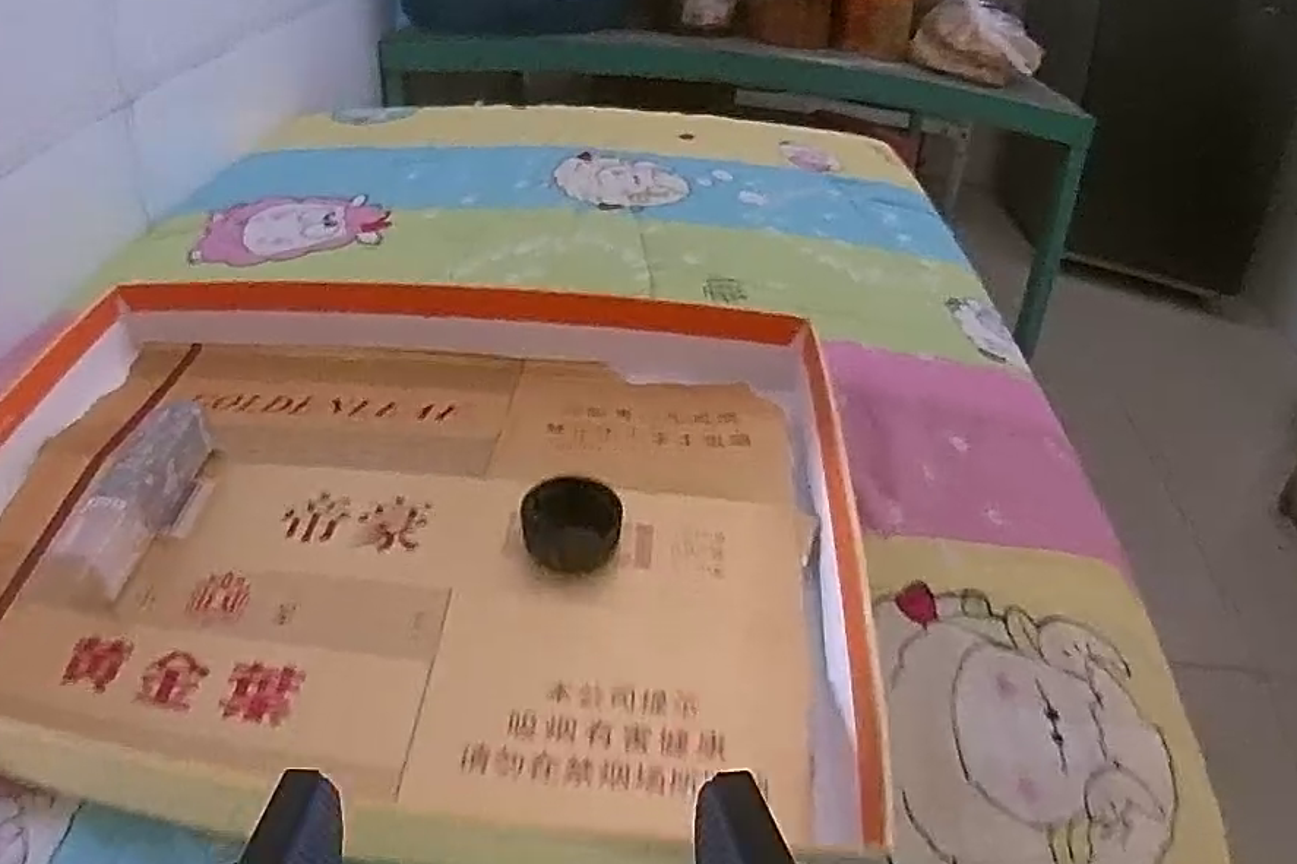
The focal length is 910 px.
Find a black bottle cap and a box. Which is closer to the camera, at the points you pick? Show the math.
Black bottle cap: at (569, 516), depth ≈ 27.3 cm
Box: at (48, 411), depth ≈ 32.8 cm
Depths: 27.3 < 32.8
Answer: black bottle cap
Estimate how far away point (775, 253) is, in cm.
45.2
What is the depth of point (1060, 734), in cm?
22.5
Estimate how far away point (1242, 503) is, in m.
1.129
